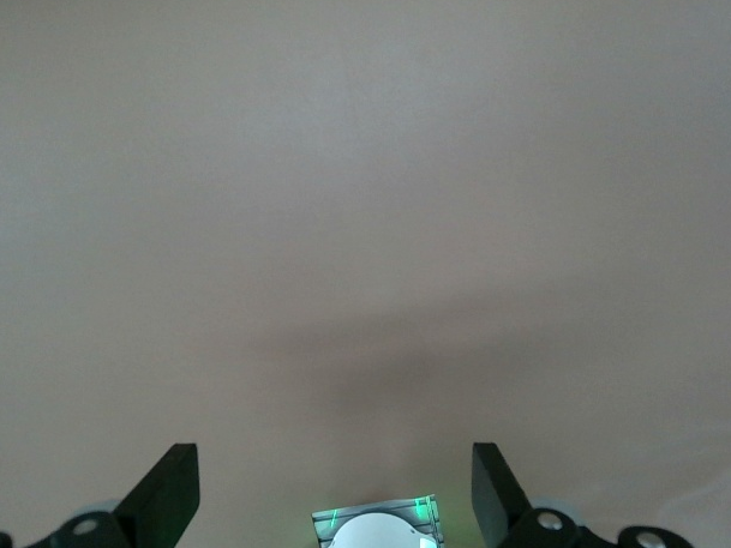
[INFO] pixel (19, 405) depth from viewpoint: 70 centimetres
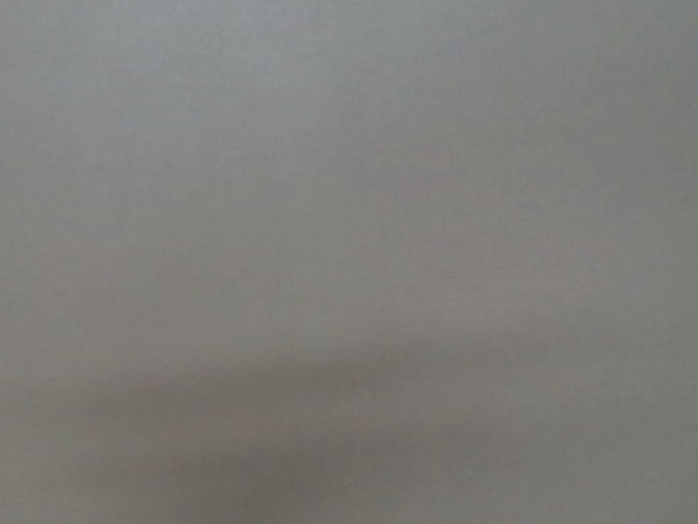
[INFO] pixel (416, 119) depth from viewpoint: 63 centimetres
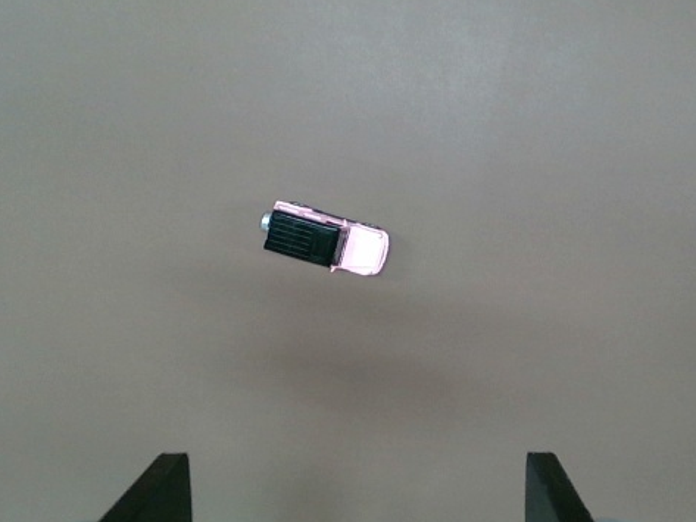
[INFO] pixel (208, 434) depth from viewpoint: 68 centimetres
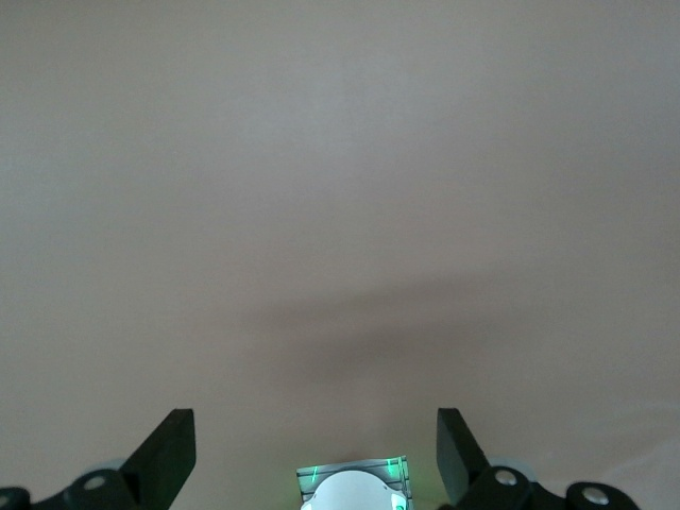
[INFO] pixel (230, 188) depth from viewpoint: 63 centimetres
